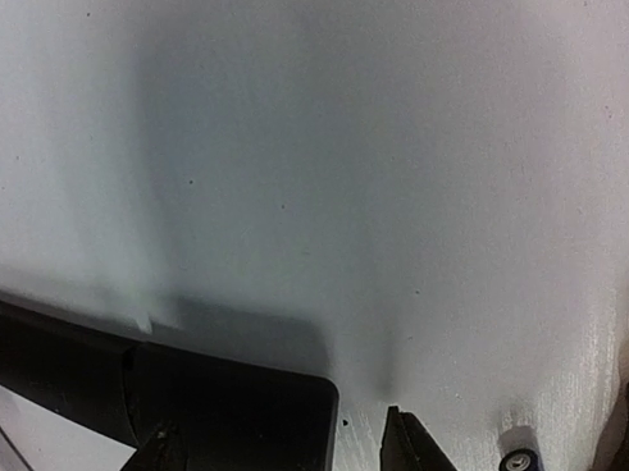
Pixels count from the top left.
depth from camera for the surface at column 195, row 177
[m] A rough figure will do.
Answer: Looks like 0.10 m.
Which of these is closer to the viewer: the surface at column 54, row 173 or the surface at column 386, row 265?
Answer: The closer one is the surface at column 386, row 265.
Distance between the surface at column 195, row 177 and the surface at column 54, row 173 please
[m] A rough figure will do.
Answer: Close to 0.05 m.
What's the range from the camera to the surface at column 297, row 207 in m? A rough figure will do.
Answer: 0.10 m.
